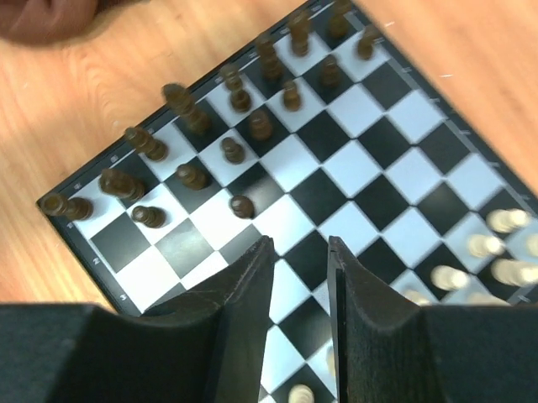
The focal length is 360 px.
(1) how much do we shift the wrist sideways to center the fingers on the brown cloth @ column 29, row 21
Solution: 0.208 m to the left.
(2) distance left right from fingers to the board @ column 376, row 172?
Solution: 0.050 m to the right.
(3) how far forward must the claw go to be level with the brown cloth
Solution: ~0.192 m.
